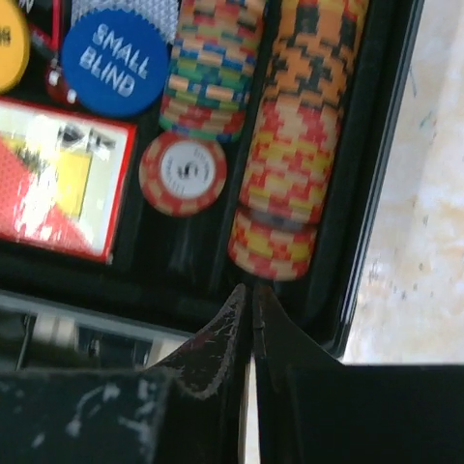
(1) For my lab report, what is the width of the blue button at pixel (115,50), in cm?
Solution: roughly 4.9 cm
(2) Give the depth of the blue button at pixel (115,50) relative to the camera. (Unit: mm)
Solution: roughly 192 mm
